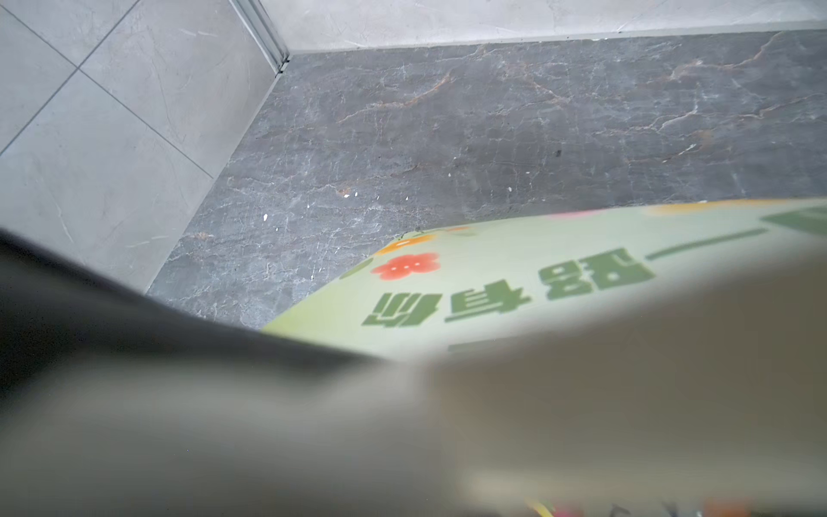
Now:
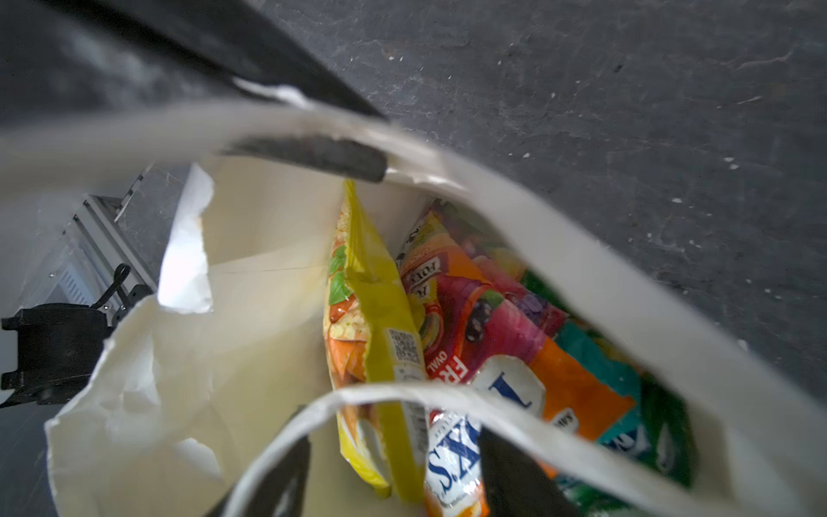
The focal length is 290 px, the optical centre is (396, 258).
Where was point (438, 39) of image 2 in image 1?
[387, 170]
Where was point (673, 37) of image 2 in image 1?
[592, 119]
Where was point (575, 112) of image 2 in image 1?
[537, 198]
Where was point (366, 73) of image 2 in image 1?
[325, 214]
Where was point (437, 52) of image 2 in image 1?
[389, 180]
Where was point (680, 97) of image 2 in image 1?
[626, 162]
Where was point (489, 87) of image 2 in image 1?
[447, 197]
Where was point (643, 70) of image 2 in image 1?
[581, 148]
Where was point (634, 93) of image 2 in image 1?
[583, 169]
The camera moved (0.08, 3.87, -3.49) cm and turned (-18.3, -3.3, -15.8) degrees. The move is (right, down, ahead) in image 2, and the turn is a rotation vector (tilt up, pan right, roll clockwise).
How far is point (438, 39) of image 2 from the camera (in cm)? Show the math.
In image 1: (387, 170)
Lens distortion: small, but non-square pixels can throw off triangulation
Depth by eye ≈ 36.5 cm
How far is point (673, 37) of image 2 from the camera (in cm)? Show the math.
In image 1: (592, 119)
Lens distortion: small, but non-square pixels can throw off triangulation
Depth by eye ≈ 29.0 cm
